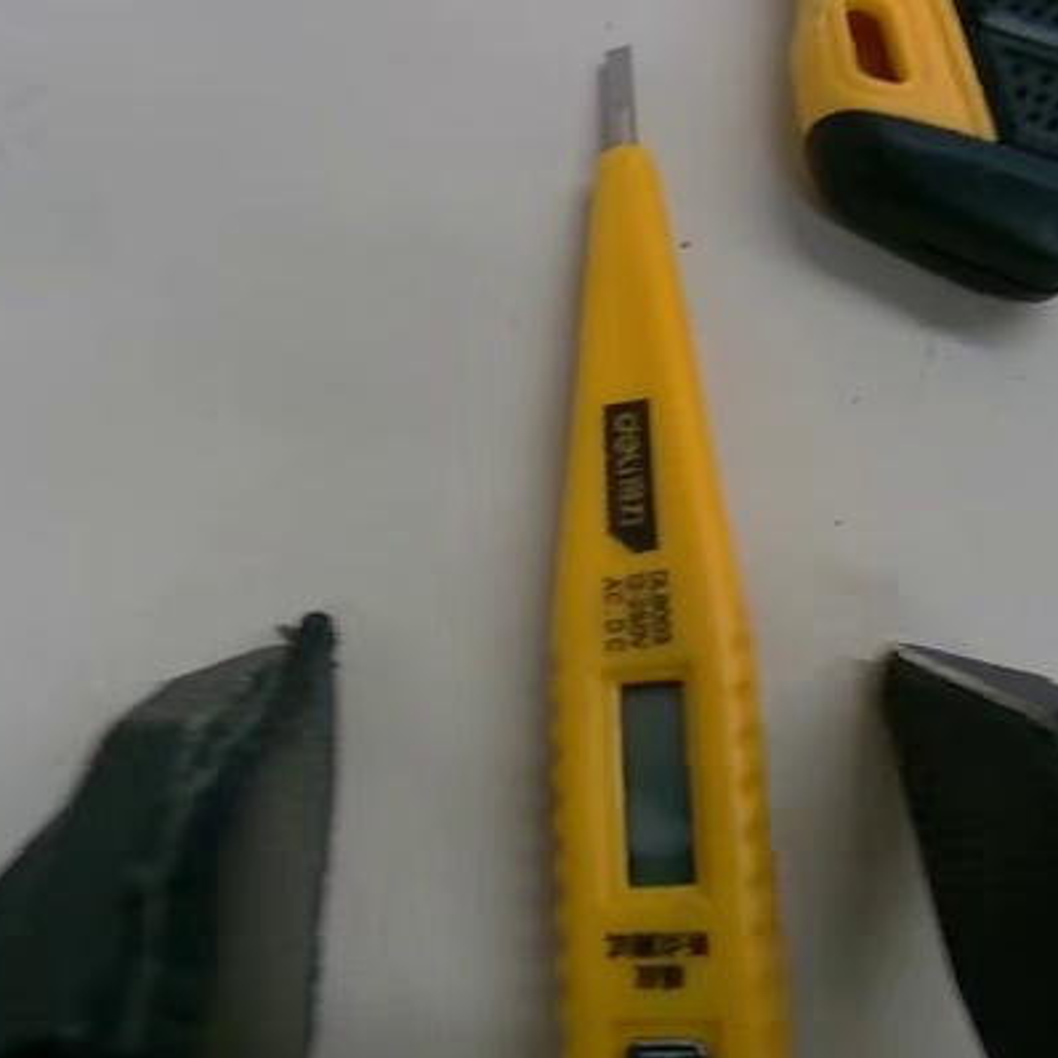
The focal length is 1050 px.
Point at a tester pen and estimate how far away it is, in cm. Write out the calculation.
Pixel: (657, 798)
Edge pixels: (553, 667), (752, 660)
Span in the image = sqrt((752 - 553)^2 + (667 - 660)^2) = 199 px
Physical span ≈ 1.8 cm
Distance = focal length * physical span / span in the image = 1050 * 1.8 / 199 = 9.5 cm
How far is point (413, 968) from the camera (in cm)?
9.4
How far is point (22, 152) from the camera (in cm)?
11.9
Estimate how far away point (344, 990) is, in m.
0.09
